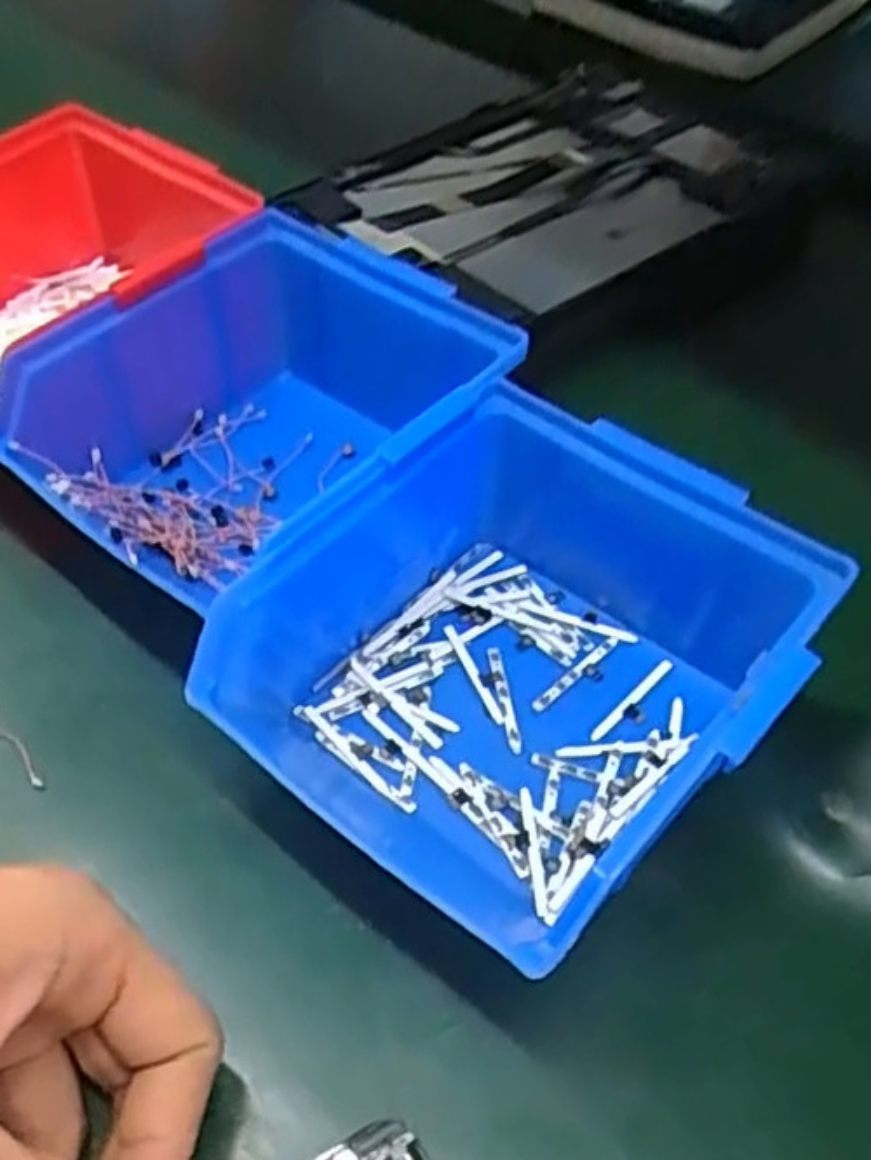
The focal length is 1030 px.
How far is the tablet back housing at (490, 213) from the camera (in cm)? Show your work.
Edge pixels: (272, 204), (765, 164)
True span ~ 23.0 cm
Span in the image = sqrt((765 - 272)**2 + (204 - 164)**2) = 495 px
Depth = focal length * true span / span in the image = 1030 * 23.0 / 495 = 47.9 cm
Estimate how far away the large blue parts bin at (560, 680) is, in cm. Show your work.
Edge pixels: (727, 480), (393, 877)
True span ~ 14.6 cm
Span in the image = sqrt((727 - 393)**2 + (877 - 480)**2) = 519 px
Depth = focal length * true span / span in the image = 1030 * 14.6 / 519 = 29.0 cm
